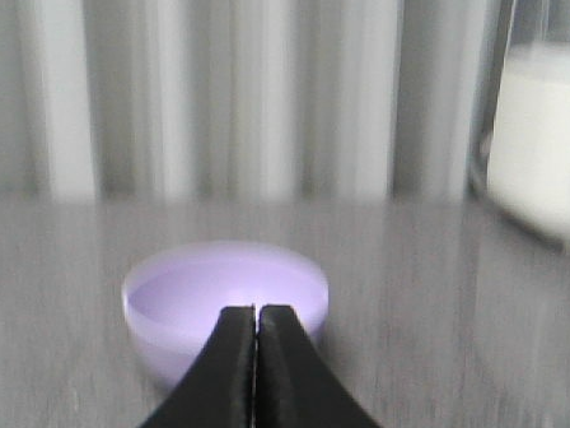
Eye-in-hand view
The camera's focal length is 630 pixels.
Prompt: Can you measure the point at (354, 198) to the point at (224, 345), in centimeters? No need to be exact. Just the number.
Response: 71

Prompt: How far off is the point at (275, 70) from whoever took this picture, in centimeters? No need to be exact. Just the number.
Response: 75

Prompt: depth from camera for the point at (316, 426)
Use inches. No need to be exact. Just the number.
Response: 3

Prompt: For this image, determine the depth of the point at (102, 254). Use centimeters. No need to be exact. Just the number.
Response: 62

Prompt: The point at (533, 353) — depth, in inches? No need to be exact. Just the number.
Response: 18

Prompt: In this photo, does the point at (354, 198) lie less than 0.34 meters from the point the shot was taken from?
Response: No

